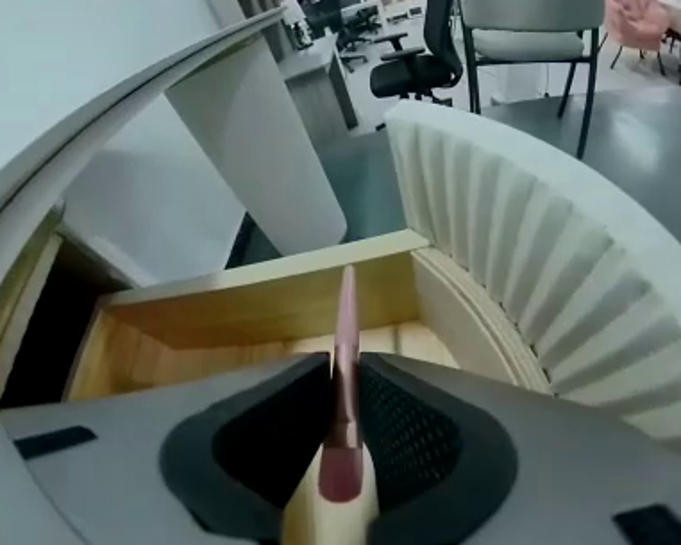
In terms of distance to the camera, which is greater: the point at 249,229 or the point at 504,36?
point at 249,229
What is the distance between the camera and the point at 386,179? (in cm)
115.8
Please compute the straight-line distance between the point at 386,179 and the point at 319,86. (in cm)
62.9
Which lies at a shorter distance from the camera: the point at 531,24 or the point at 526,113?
point at 531,24
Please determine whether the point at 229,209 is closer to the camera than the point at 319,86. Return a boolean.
True
